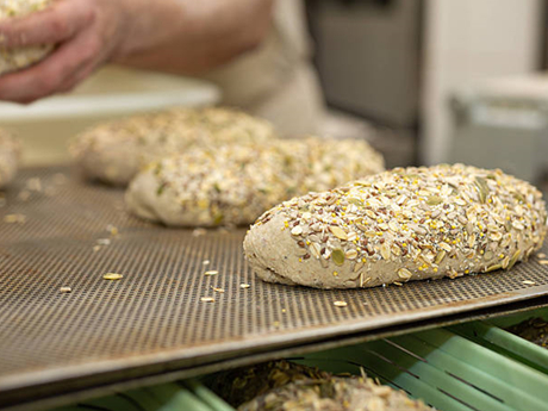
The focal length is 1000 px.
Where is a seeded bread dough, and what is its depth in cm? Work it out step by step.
Pixel: (400, 229)
Opposite edges: (246, 248), (546, 210)
Apparent span = √((546 − 246)² + (248 − 210)²) = 302 px
Physical span ≈ 22.5 cm
Depth = focal length × physical span / apparent span = 1000 × 22.5 / 302 = 74.5 cm
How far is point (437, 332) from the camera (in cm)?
67.3
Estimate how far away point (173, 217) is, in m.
0.900
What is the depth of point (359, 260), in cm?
71.6
